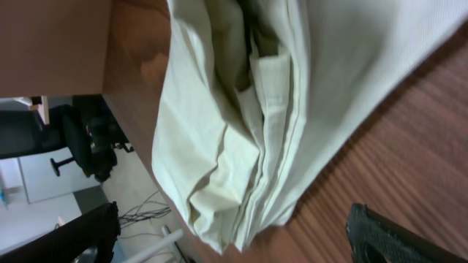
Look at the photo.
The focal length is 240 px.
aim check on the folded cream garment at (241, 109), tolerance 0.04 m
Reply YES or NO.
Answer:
YES
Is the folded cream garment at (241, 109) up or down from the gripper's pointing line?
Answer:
up
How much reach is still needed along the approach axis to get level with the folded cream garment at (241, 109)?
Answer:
5.2 cm
